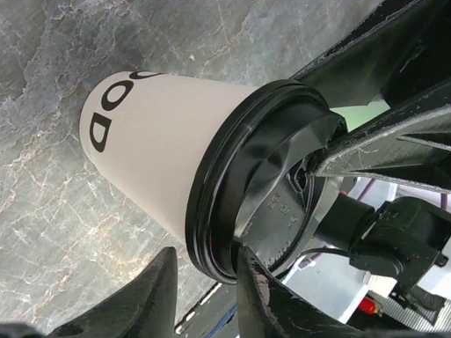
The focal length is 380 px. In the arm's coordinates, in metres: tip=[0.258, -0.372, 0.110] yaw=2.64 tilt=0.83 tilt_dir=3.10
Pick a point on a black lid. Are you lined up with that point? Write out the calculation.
Black lid: pixel (256, 191)
Where the gripper would land, going straight down: (204, 253)
Gap right in the image ≈ 0.010 m
Gap up in the image ≈ 0.030 m
Image right, in the arm's axes = (cos(yaw), sin(yaw)) = (cos(2.64), sin(2.64)) = (-0.877, 0.481)
Image up, in the arm's axes = (-sin(yaw), cos(yaw)) = (-0.481, -0.877)
Move = gap right × image right + gap up × image up = 0.010 × (-0.877, 0.481) + 0.030 × (-0.481, -0.877) = (-0.023, -0.021) m
Target = tip + move = (0.258, -0.372) + (-0.023, -0.021) = (0.235, -0.393) m
Length of the move = √((-0.023)² + (-0.021)²) = 0.031 m
Lined up (within 0.02 m)? 0.031 ≥ 0.02, so no
